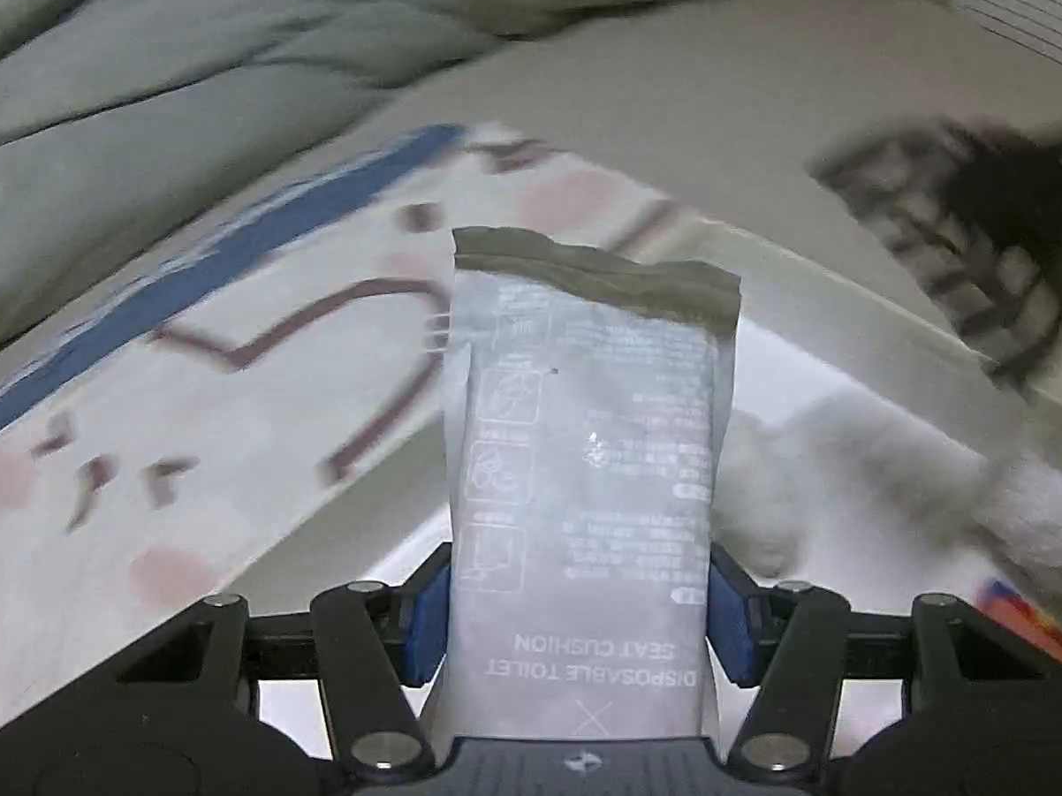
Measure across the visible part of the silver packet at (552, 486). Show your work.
Real size ≈ 5.5 cm
Edge pixels: (451, 482), (713, 493)
Apparent size = sqrt((713 - 451)^2 + (493 - 482)^2) = 262 px
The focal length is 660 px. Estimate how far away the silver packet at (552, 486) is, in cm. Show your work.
Distance = focal length * real size / apparent size = 660 * 5.5 / 262 = 13.9 cm
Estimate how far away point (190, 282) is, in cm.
36.3
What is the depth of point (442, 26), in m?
0.59
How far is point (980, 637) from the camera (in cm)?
7.8
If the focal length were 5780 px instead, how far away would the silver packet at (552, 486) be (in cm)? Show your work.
Distance = focal length * real size / apparent size = 5780 * 5.5 / 262 = 121.3 cm
